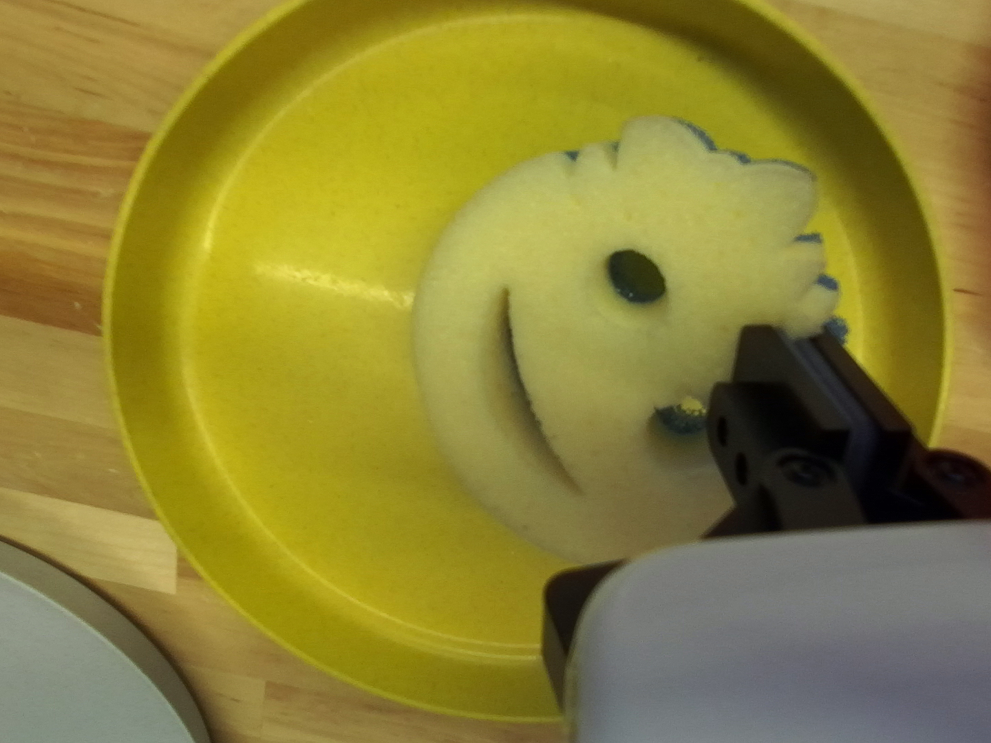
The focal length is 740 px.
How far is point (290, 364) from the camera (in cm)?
24.2
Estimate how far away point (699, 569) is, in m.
0.08
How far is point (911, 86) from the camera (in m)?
0.20
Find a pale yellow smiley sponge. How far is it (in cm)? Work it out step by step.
Location: (573, 329)
Endpoints: (503, 522), (710, 139)
Span in the image = √((710 - 503)² + (522 - 139)²) = 435 px
True span ≈ 10.2 cm
Depth = focal length × true span / span in the image = 740 × 10.2 / 435 = 17.4 cm
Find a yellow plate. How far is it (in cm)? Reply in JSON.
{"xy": [285, 400], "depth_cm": 24.8}
